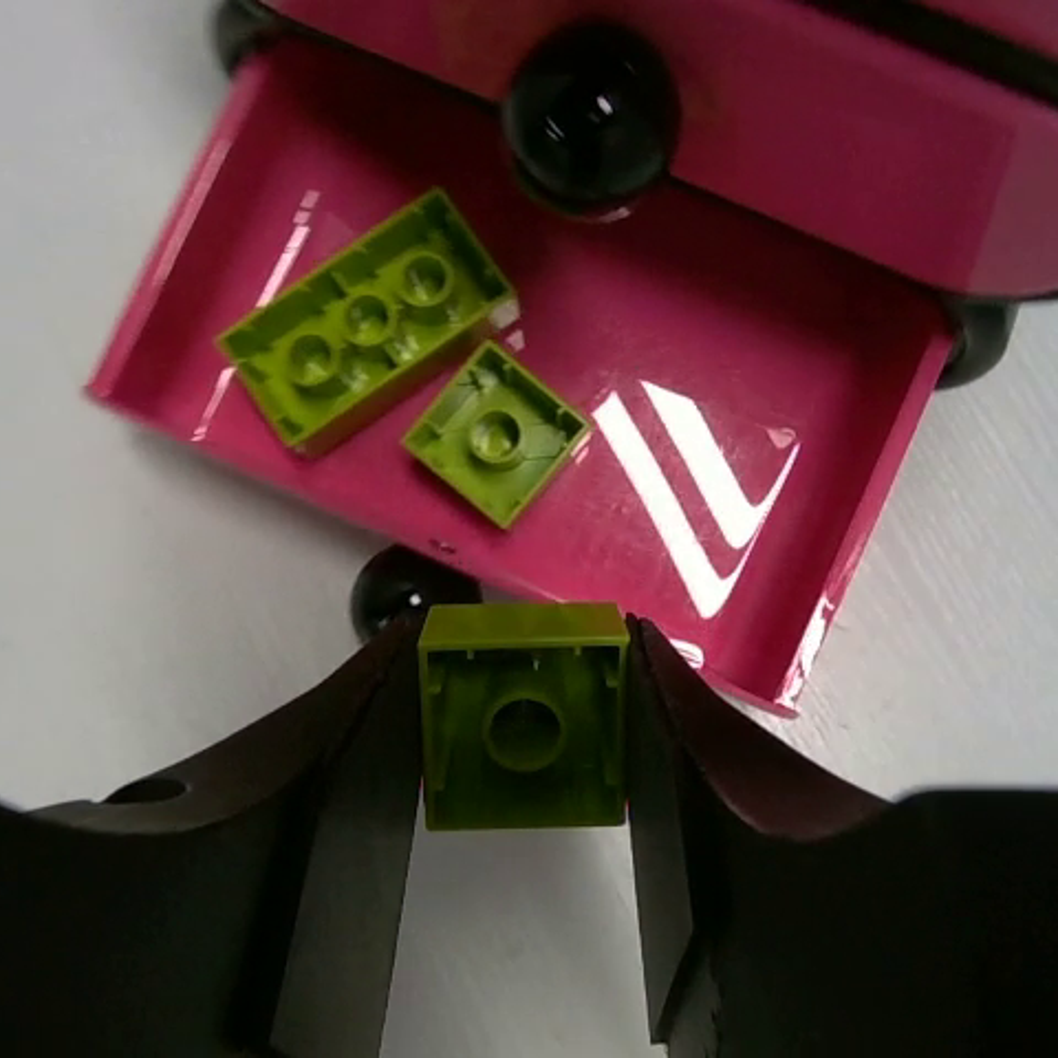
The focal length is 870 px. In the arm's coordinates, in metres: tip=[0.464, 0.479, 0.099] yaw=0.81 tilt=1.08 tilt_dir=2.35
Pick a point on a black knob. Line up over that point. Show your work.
Black knob: pixel (591, 111)
Going straight down, the gripper lands at: (528, 638)
Gap right in the image ~ 0.008 m
Gap up in the image ~ 0.080 m
Image right, in the arm's axes = (cos(yaw), sin(yaw)) = (cos(0.81), sin(0.81)) = (0.689, 0.724)
Image up, in the arm's axes = (-sin(yaw), cos(yaw)) = (-0.724, 0.689)
Move = gap right * image right + gap up * image up = 0.008 * (0.689, 0.724) + 0.080 * (-0.724, 0.689) = (-0.052, 0.061) m
Goal = tip + move = (0.464, 0.479) + (-0.052, 0.061) = (0.412, 0.540) m
Length of the move = sqrt((-0.052)**2 + 0.061**2) = 0.080 m
Lined up to begin with (within 0.02 m)? 0.080 >= 0.02, so no
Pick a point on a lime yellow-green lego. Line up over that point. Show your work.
Lime yellow-green lego: pixel (340, 347)
Going straight down, the gripper lands at: (528, 638)
Gap right in the image ~ -0.045 m
Gap up in the image ~ 0.072 m
Image right, in the arm's axes = (cos(yaw), sin(yaw)) = (cos(0.81), sin(0.81)) = (0.689, 0.724)
Image up, in the arm's axes = (-sin(yaw), cos(yaw)) = (-0.724, 0.689)
Move = gap right * image right + gap up * image up = -0.045 * (0.689, 0.724) + 0.072 * (-0.724, 0.689) = (-0.083, 0.017) m
Goal = tip + move = (0.464, 0.479) + (-0.083, 0.017) = (0.381, 0.496) m
Length of the move = sqrt((-0.083)**2 + 0.017**2) = 0.085 m
Lined up to begin with (within 0.02 m)? 0.085 >= 0.02, so no
